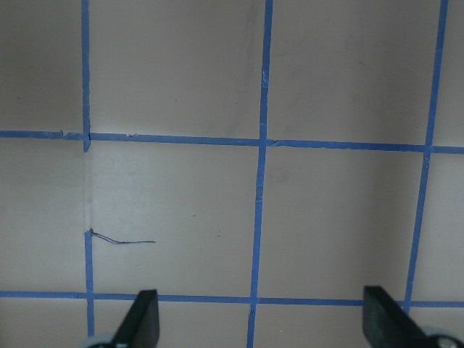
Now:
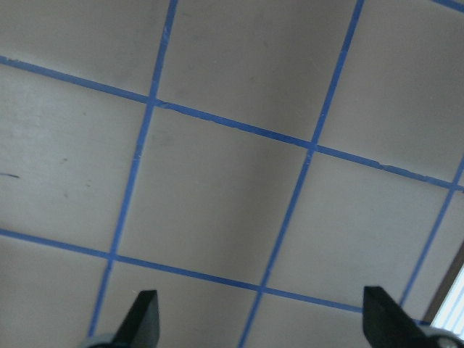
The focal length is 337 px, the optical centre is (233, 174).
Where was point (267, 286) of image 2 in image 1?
[412, 299]
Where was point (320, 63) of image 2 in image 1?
[417, 66]
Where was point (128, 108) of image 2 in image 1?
[243, 154]
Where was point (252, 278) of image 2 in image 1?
[396, 295]
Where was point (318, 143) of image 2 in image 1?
[433, 144]
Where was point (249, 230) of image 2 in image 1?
[381, 246]
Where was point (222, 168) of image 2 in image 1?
[342, 191]
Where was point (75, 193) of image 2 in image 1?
[207, 245]
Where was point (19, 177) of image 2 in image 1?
[156, 242]
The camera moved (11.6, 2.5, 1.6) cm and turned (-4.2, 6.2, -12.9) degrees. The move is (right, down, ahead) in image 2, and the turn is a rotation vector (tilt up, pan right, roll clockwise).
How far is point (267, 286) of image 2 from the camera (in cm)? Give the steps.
Match in image 1: (412, 299)
Lens distortion: small
Without the rotation = (412, 299) rotated by (4.2, -6.2, 12.9) degrees = (337, 297)
Parallax in x = 337 - 267 = 70 px
Pixels from centre = 337 - 233 = 104 px
Depth = (focal length × move right - pixels from centre × move ahead) / parallax = (337 × 11.6 - 104 × 1.6) / 70 = (3909.2 - 166.4) / 70 = 3742.8 / 70 = 53.5 cm
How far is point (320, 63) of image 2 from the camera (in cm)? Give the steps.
Match in image 1: (417, 66)
Lens distortion: small
Without the rotation = (417, 66) rotated by (4.2, -6.2, 12.9) degrees = (397, 84)
Parallax in x = 397 - 320 = 77 px
Pixels from centre = 397 - 233 = 164 px
Depth = (focal length × move right - pixels from centre × move ahead) / parallax = (337 × 11.6 - 164 × 1.6) / 77 = (3909.2 - 262.4) / 77 = 3646.8 / 77 = 47.4 cm
